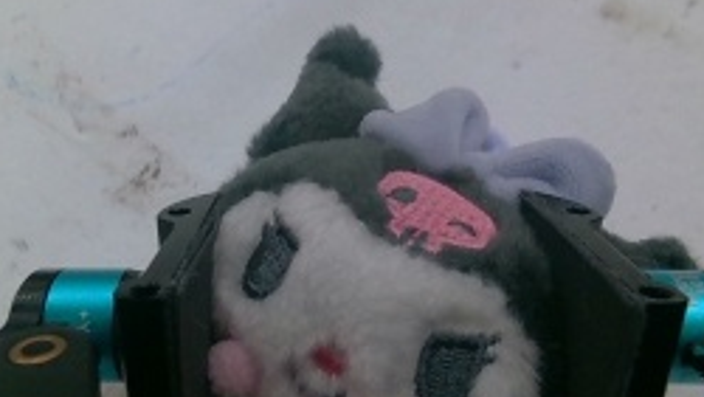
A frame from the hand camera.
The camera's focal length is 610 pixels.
**Distance from camera: which is greater, the surface at (502, 91) or the plush toy at pixel (356, 319)?**
the surface at (502, 91)

**Which sits further from the lens, the surface at (612, 99) or the surface at (68, 395)?**
the surface at (612, 99)

**Quick one: the surface at (378, 38) or the surface at (40, 342), which is farther out from the camera?**
the surface at (378, 38)

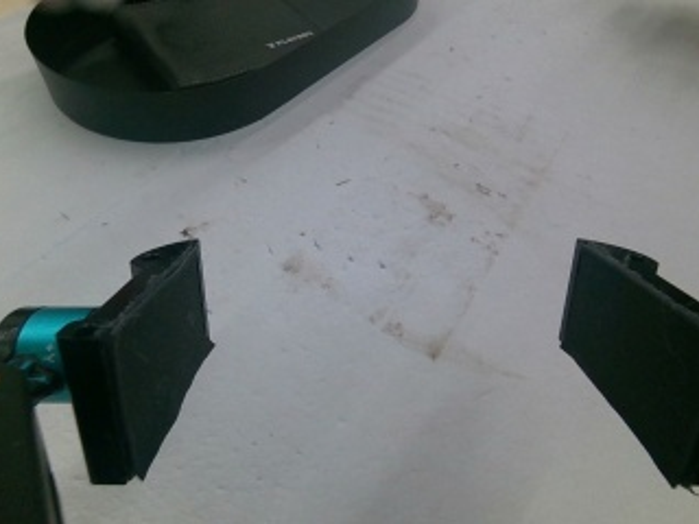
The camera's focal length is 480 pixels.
**Distance from camera: which is greater, the tray at pixel (208, 103) or the surface at (590, 68)?**
the surface at (590, 68)

**Which sits further from the lens, the surface at (252, 354) or the surface at (612, 284)?**
the surface at (252, 354)

**Quick one: the surface at (258, 271) or the surface at (571, 103), which is farther out from the camera?**
the surface at (571, 103)

